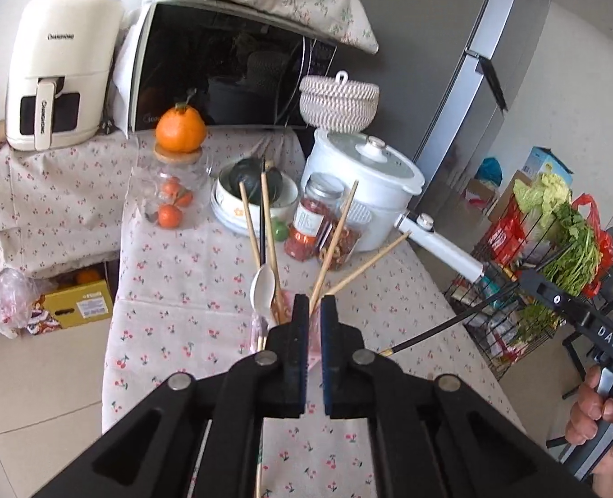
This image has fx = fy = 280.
Query: When you look at this photo, can you tell me which of the two, the point at (532, 371) or the point at (308, 289), is positioned farther away from the camera that took it? Reply in plain English.
Result: The point at (532, 371) is deeper.
Query: Would you say the point at (109, 65) is behind the point at (303, 132), depth-wise, from the camera's view? (yes/no)
Result: No
Query: Between the point at (348, 65) and the point at (247, 305), which is nearer the lens? Reply in plain English.
Result: Should be the point at (247, 305).
Query: Find the depth of the point at (260, 406). Reply in plain English.
Result: About 6.8 cm.
